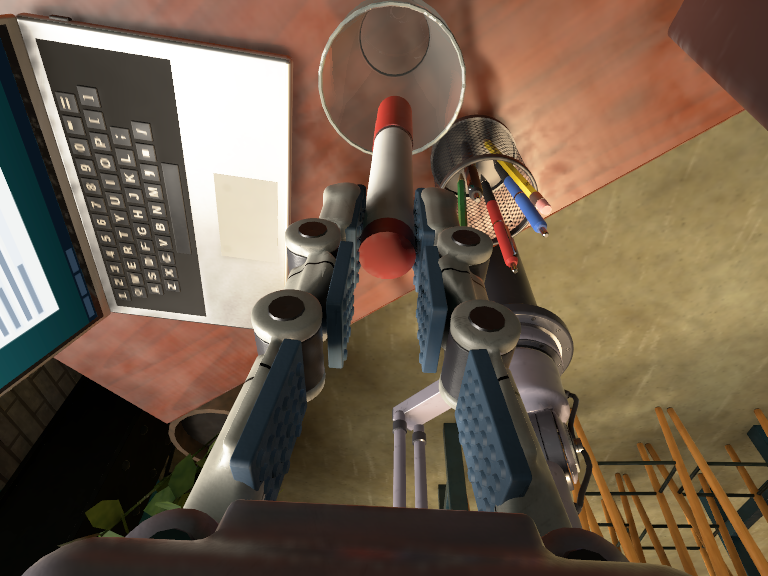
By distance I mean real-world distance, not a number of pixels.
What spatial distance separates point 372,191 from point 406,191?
0.038 feet

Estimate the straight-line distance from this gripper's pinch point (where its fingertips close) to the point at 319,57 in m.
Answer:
0.319

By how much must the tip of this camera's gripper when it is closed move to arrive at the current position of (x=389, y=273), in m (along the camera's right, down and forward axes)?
(0.000, 0.009, 0.000)

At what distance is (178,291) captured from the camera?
1.778 ft

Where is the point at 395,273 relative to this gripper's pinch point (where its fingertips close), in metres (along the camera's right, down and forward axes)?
(0.002, 0.009, 0.000)

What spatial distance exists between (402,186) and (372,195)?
11mm

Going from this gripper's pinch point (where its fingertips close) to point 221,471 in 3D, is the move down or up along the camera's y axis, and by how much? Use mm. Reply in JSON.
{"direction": "down", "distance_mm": 43}

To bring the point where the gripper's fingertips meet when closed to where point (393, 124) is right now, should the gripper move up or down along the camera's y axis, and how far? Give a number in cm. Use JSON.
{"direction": "up", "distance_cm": 5.8}

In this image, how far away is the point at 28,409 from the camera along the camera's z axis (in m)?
1.742

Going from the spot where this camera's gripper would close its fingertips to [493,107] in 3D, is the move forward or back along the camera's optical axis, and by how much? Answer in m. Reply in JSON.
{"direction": "forward", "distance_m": 0.275}

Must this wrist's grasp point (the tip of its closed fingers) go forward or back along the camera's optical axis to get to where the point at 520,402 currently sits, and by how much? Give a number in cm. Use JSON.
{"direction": "back", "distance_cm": 5.0}

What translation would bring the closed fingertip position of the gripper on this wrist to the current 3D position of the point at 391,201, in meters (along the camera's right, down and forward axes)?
(0.001, -0.014, 0.005)

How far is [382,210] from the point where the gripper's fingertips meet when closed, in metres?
0.011

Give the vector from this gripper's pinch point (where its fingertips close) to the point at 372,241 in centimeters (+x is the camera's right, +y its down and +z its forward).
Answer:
(-0.5, 0.0, -0.7)

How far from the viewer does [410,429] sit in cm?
75.5

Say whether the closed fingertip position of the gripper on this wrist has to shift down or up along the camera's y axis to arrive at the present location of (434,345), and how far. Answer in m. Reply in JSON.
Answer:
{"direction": "down", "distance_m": 0.027}

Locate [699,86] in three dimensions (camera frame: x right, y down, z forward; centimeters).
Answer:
(27.7, -17.7, 39.8)

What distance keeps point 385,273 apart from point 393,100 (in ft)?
0.406

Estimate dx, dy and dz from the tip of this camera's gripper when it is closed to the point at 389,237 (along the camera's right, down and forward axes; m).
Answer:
(0.000, -0.001, -0.008)

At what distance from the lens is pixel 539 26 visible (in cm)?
37.3
